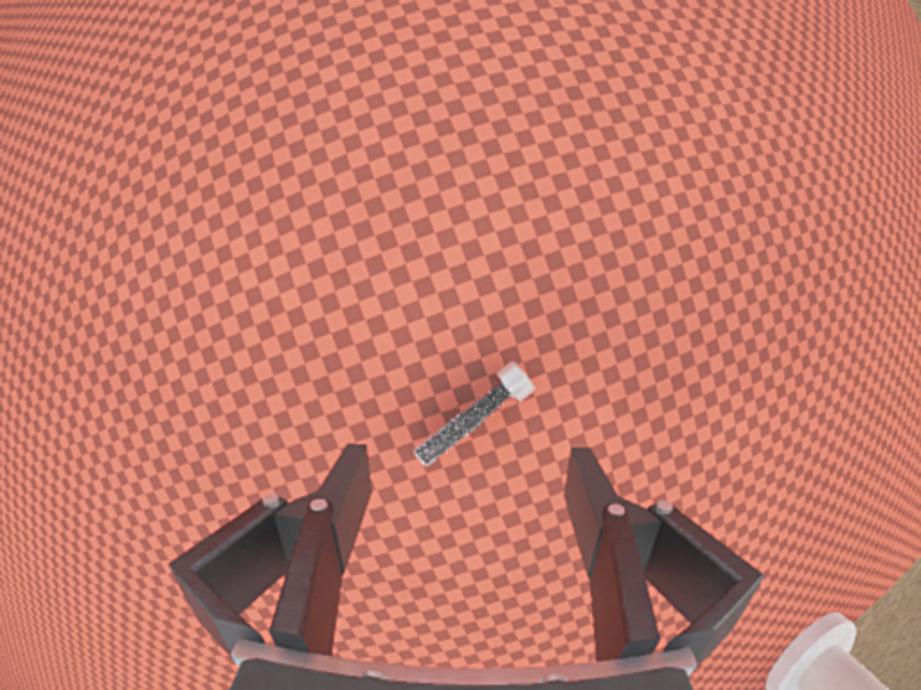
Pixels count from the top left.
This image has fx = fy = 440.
Only counting the approach direction, the bolt is forward of the fingertip plane by 2.9 cm.
For alignment with pixel <840, 371>, the direction of travel is right.
The up/down offset of the bolt from the tool axis, in the end effector's frame, is 1.0 cm up.
The gap between the jaw tips and pixel <839, 496> is about 26.5 cm.
Pixel <840, 371> sits 19.7 cm from the camera.
The lateral offset of the bolt from the gripper fingertips is 0.3 cm to the right.
